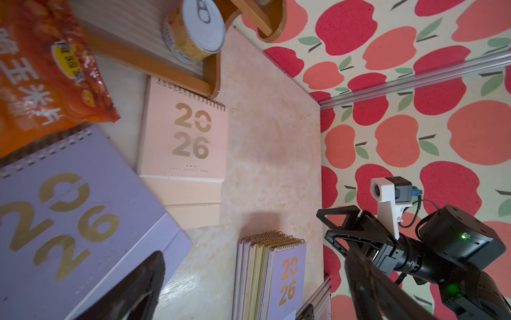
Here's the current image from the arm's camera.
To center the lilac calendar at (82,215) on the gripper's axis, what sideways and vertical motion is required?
It's 18.6 centimeters left and 5.4 centimeters down in the gripper's frame.
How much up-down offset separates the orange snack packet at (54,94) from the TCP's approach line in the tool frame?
6.1 centimeters up in the wrist view.
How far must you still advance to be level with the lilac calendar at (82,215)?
The lilac calendar at (82,215): 8.5 centimeters.
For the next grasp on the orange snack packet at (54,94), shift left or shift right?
left
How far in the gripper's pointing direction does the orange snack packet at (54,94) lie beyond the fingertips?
Still 11.2 centimeters.
